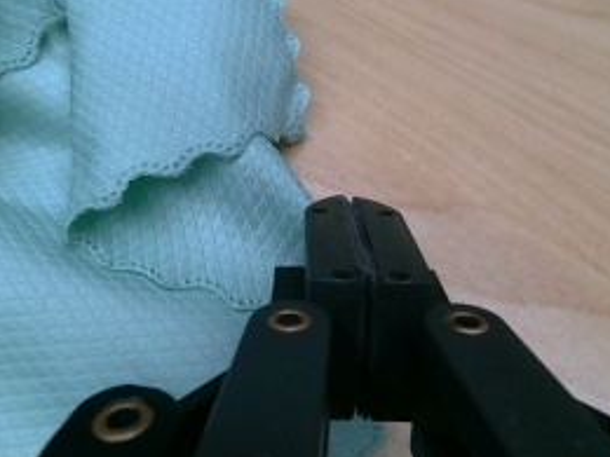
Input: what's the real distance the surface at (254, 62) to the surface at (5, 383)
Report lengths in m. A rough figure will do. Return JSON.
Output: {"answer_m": 0.07}
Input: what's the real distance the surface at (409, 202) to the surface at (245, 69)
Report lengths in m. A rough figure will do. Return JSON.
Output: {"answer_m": 0.05}
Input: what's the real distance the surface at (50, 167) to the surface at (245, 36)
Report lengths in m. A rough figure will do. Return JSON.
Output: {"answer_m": 0.05}
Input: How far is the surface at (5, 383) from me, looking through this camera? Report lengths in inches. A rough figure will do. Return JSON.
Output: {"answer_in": 3}
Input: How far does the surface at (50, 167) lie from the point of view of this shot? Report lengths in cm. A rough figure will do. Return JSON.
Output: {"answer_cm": 11}
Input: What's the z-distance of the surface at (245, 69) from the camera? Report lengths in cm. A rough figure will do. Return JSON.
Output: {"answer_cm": 10}
